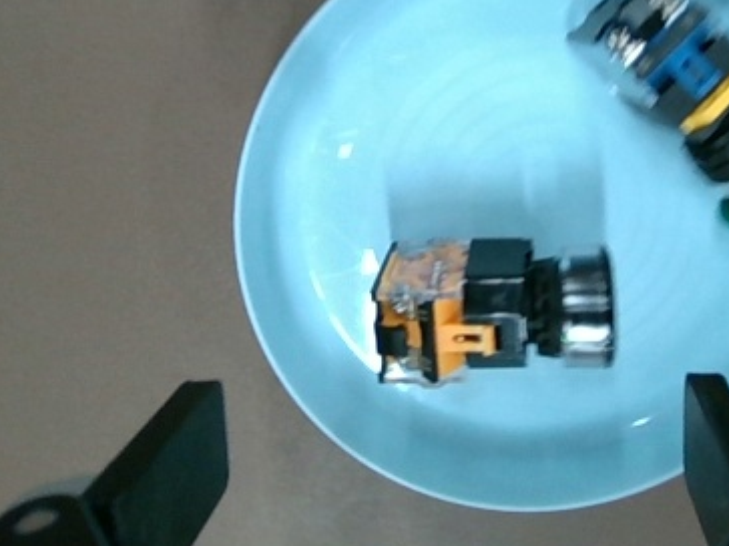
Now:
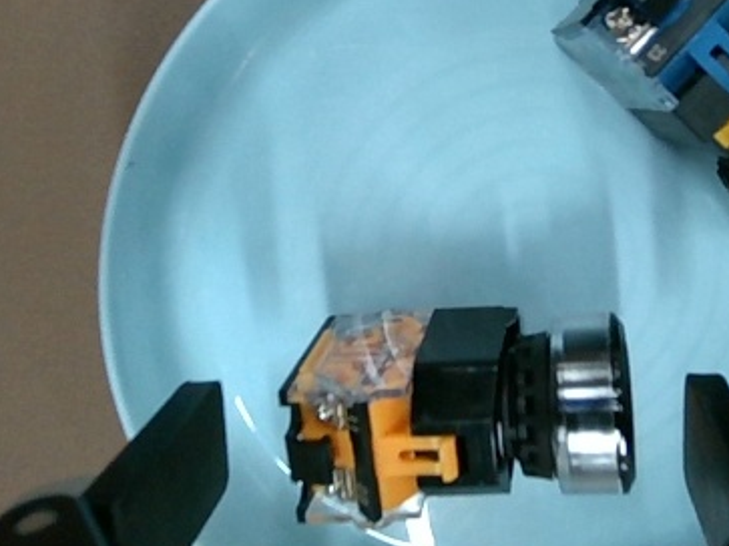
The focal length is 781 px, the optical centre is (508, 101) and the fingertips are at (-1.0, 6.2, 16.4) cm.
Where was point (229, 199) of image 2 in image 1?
[321, 155]
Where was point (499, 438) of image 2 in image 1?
[523, 328]
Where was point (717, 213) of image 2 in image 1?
[681, 174]
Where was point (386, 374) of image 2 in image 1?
[443, 282]
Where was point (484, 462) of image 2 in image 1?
[512, 344]
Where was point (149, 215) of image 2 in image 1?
[265, 169]
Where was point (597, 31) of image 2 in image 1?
[604, 46]
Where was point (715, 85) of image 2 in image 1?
[684, 89]
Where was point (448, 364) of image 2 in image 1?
[486, 277]
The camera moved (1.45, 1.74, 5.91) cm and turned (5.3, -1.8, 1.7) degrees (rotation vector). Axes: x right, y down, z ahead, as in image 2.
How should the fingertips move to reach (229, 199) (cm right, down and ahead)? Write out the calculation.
Match in image 1: (321, 155)
Lens distortion: small
With the camera's turn undone = (321, 155) rotated by (-5.3, 1.8, -1.7) degrees = (348, 233)
Parallax in x = 348 − 229 = 119 px
Pixels from centre = 348 − 508 = -160 px
Depth = (focal length × move right − pixels from centre × move ahead) / parallax = (781 × 1.45 − (-160) × 5.91) / 119 = (1132.45 − (-945.6)) / 119 = 2078.05 / 119 = 17.5 cm
Right of the camera = (x − centre x) × depth / focal length = (229 − 508) × 17.5 / 781 = -6.3 cm
Down from the camera = (y − centre y) × depth / focal length = (199 − 101) × 17.5 / 781 = 2.2 cm
From the fingertips = (right, down, depth) − fingertips = (-6.3, 2.2, 17.5) − (-1.0, 6.2, 16.4) = (-5.3, -4.0, 1.1) cm
Would closing now pinch that exact spot? no
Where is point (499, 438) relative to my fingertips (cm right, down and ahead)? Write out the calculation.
Match in image 1: (523, 328)
Lens distortion: small
With the camera's turn undone = (523, 328) rotated by (-5.3, 1.8, -1.7) degrees = (557, 408)
Parallax in x = 557 − 499 = 58 px
Pixels from centre = 557 − 508 = 49 px
Depth = (focal length × move right − pixels from centre × move ahead) / parallax = (781 × 1.45 − 49 × 5.91) / 58 = (1132.45 − 289.59) / 58 = 842.86 / 58 = 14.5 cm
Right of the camera = (x − centre x) × depth / focal length = (499 − 508) × 14.5 / 781 = -0.2 cm
Down from the camera = (y − centre y) × depth / focal length = (438 − 101) × 14.5 / 781 = 6.3 cm
From the fingertips = (right, down, depth) − fingertips = (-0.2, 6.3, 14.5) − (-1.0, 6.2, 16.4) = (0.8, 0.1, -1.9) cm
Would closing now pinch that exact spot? yes
